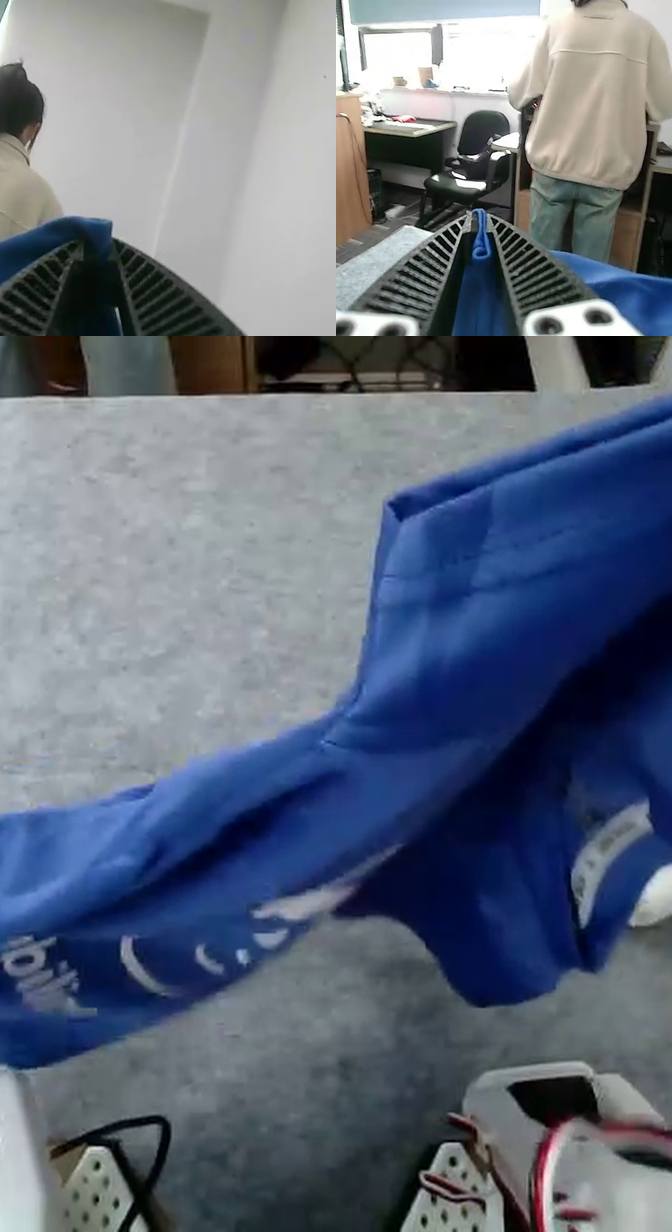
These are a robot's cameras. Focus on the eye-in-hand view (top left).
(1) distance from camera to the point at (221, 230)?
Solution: 1.86 m
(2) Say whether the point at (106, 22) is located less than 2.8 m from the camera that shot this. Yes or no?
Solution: yes
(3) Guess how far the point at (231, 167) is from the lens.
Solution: 1.92 m
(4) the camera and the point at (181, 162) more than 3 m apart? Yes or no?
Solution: no
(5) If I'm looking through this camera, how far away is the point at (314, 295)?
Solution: 1.18 m
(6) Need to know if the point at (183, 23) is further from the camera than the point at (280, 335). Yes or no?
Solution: yes
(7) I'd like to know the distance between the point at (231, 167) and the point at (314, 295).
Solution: 0.82 m
